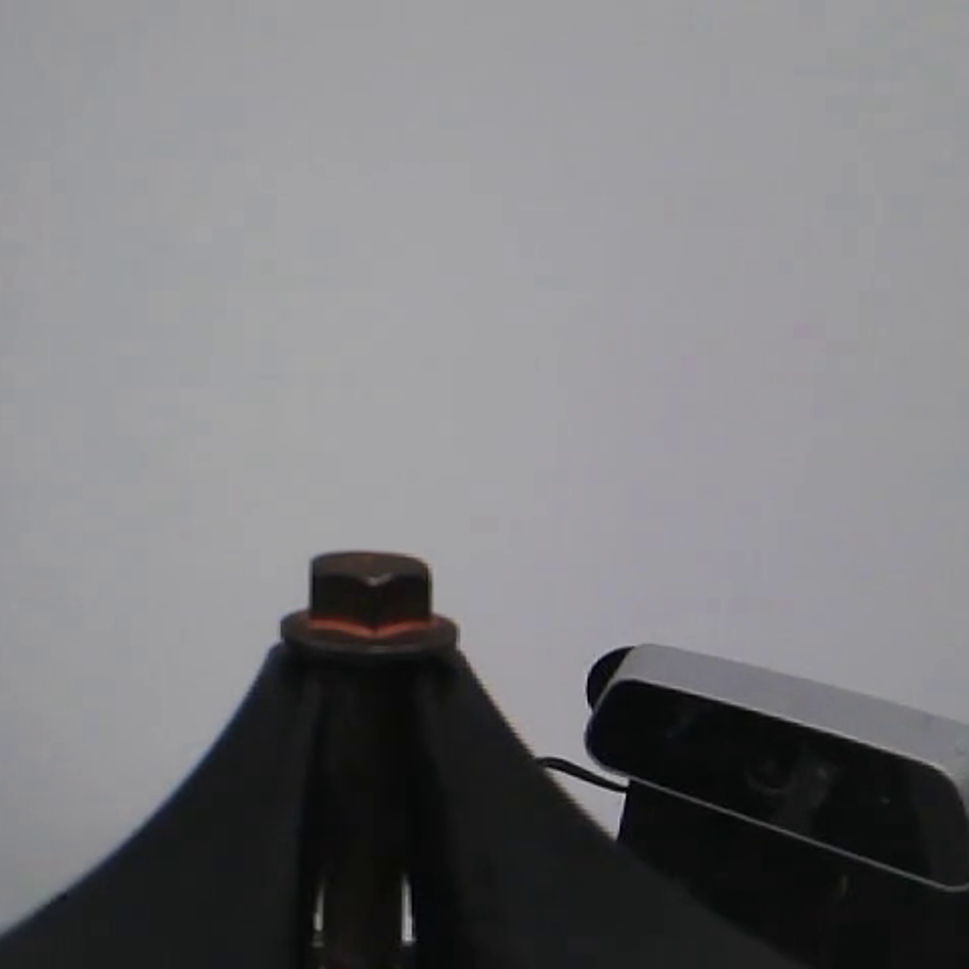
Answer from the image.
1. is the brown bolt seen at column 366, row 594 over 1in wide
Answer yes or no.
no
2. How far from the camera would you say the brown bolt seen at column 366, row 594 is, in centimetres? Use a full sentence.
The brown bolt seen at column 366, row 594 appears at a camera distance of 11.0cm.
